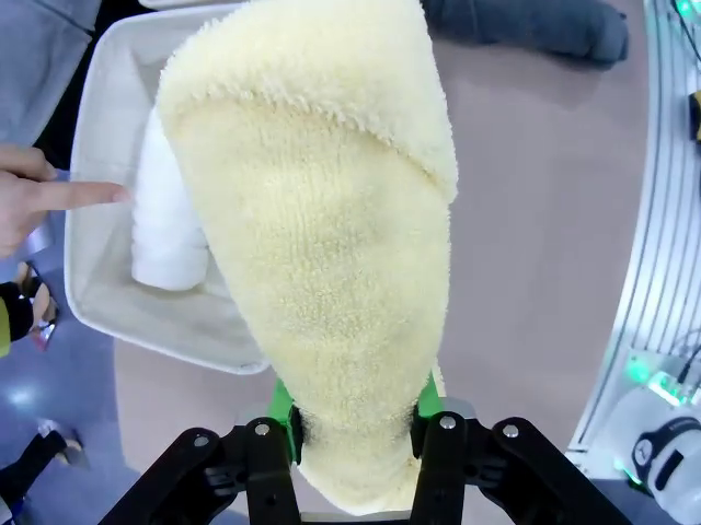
> Could you figure out which of the spot at pixel x=435, y=216 and the spot at pixel x=536, y=173 is farther away? Tell me briefly.
The spot at pixel x=536, y=173 is farther.
> Can you measure the spot at pixel x=435, y=216 to the spot at pixel x=571, y=53? Tell me briefly.
Approximately 34.7cm.
> What's the distance to the spot at pixel x=544, y=103 from the camera position? Tell me briefly.
35.1cm or so.
> Quick one: depth of the spot at pixel x=678, y=411? Tell me briefly.
40.5cm.
> Which lies at a shorter distance from the camera: the spot at pixel x=571, y=53 or the spot at pixel x=240, y=220? Tell me briefly.
The spot at pixel x=240, y=220 is closer to the camera.
> Say how far the spot at pixel x=536, y=173 is from the spot at pixel x=184, y=389. Tell me briefly.
About 48.0cm.
> How far off is the spot at pixel x=184, y=389 from whoever took this picture? Tell me briefly.
It's 45.9cm away.
